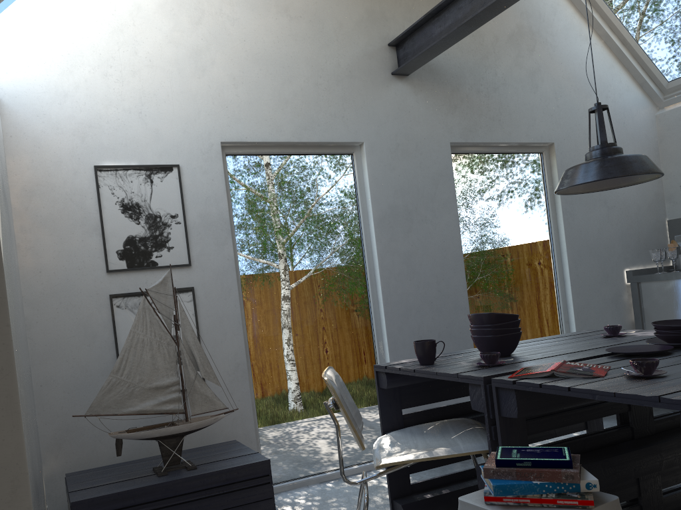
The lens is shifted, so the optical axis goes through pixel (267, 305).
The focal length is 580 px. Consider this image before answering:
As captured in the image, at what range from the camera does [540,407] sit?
6.86ft

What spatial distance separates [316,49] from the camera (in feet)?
12.1

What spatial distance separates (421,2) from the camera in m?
4.00

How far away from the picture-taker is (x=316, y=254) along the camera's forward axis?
3.73m

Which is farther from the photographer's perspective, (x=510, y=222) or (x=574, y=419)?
(x=510, y=222)

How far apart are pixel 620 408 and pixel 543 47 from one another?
3.20 m

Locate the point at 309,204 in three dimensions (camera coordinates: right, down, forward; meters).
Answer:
(0.27, -0.64, 3.73)

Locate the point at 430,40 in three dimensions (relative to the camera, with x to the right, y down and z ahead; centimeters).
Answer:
(102, -163, 358)

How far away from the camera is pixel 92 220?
10.3 ft

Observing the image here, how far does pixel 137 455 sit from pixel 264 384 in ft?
2.83

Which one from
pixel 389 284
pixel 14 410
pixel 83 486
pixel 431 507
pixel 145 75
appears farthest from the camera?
pixel 389 284

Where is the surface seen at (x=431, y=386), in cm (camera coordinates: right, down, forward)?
(84, 43, 301)

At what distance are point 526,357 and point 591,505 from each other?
1.06m

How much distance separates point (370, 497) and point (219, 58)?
268 centimetres

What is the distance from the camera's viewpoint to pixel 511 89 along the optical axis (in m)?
4.27

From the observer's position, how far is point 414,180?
3.92 metres

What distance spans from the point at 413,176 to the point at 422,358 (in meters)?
1.70

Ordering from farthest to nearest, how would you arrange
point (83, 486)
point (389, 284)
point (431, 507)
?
point (389, 284) > point (431, 507) > point (83, 486)

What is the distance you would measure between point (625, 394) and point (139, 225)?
243 cm

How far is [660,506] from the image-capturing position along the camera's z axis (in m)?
2.43

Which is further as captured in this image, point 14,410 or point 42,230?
point 42,230

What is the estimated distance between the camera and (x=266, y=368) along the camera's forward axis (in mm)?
3574

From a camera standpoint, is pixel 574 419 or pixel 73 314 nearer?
pixel 574 419
